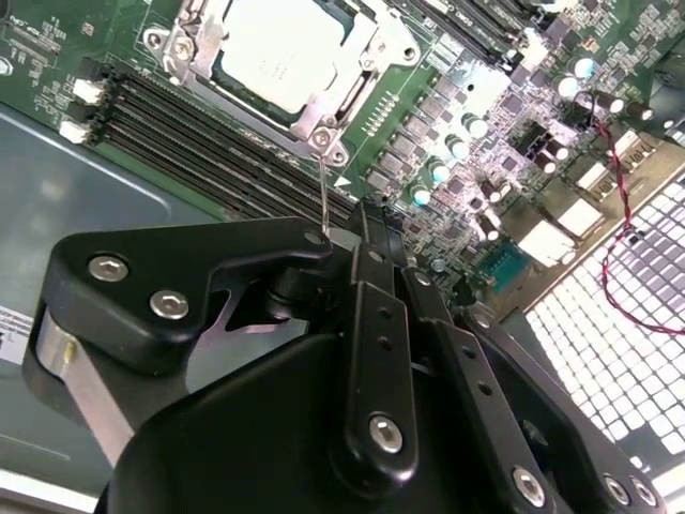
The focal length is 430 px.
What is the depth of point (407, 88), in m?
0.191
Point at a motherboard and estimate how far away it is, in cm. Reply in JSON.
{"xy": [447, 111], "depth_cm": 19.6}
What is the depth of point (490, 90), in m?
0.192
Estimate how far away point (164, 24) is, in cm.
17.7
